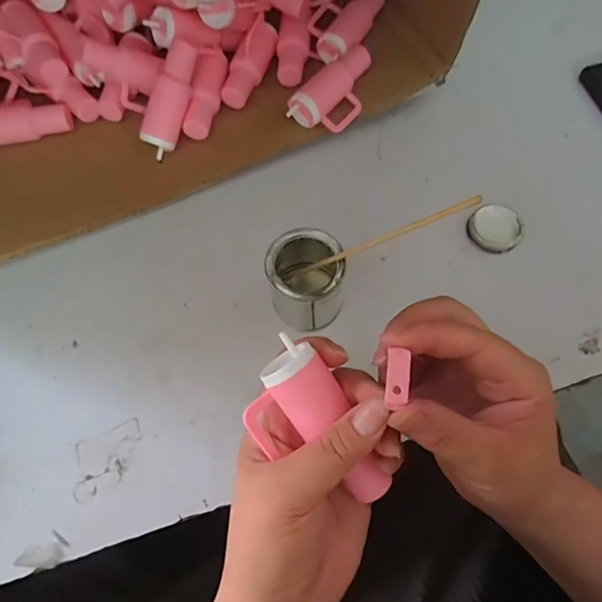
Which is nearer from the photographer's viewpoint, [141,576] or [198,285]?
[198,285]

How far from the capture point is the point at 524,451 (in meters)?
0.214

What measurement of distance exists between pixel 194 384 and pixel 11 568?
0.156m

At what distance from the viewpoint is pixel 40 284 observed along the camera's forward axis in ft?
1.180

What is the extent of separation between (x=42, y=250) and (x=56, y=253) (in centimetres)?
1.2

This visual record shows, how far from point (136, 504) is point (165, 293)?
0.151m

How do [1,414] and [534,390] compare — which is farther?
[1,414]

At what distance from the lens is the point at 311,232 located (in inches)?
12.04

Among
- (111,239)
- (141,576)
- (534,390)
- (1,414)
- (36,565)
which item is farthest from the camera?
(141,576)

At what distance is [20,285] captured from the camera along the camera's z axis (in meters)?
0.358

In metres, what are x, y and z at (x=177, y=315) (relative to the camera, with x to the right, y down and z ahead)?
(-0.095, 0.011, 0.351)

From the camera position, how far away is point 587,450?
906 millimetres

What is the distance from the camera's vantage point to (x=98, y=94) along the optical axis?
399mm

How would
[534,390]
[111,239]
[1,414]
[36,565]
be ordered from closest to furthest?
1. [534,390]
2. [36,565]
3. [1,414]
4. [111,239]

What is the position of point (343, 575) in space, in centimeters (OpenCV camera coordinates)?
(2.1, 13.3, 22.2)

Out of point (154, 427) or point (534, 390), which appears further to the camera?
point (154, 427)

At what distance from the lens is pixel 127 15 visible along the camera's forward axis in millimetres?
406

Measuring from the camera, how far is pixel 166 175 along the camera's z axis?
1.264 feet

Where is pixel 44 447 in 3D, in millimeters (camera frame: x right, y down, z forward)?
(-175, 100, 312)

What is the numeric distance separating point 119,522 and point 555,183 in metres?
0.452

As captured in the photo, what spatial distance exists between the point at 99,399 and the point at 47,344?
0.204ft

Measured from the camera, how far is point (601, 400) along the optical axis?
2.968ft

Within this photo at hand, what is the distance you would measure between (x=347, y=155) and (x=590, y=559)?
0.330 metres
